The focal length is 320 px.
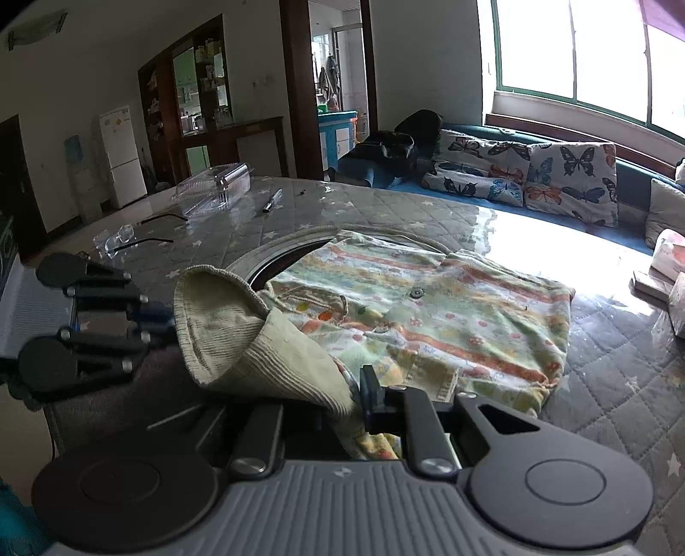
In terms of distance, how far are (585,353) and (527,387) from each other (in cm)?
10.4

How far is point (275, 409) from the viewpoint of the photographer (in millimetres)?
79

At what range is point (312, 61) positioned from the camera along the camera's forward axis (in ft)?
7.444

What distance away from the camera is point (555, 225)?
477mm

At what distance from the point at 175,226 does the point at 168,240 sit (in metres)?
0.073

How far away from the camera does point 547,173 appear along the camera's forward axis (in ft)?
4.648

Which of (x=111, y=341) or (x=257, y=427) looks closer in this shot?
(x=257, y=427)

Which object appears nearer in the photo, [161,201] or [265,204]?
[265,204]

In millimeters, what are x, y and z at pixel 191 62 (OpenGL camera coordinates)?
(-2030, 3129, -3030)

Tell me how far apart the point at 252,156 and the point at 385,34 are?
5.946 ft

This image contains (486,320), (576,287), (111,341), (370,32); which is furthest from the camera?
(370,32)

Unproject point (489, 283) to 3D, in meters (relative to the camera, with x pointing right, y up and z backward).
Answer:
(0.167, 0.015, -0.337)

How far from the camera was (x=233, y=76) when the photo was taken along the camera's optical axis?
2520 millimetres

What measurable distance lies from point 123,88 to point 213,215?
483.7 centimetres

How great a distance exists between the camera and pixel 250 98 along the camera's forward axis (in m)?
2.579

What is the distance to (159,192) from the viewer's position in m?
4.018

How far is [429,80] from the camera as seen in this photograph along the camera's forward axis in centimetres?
171.5
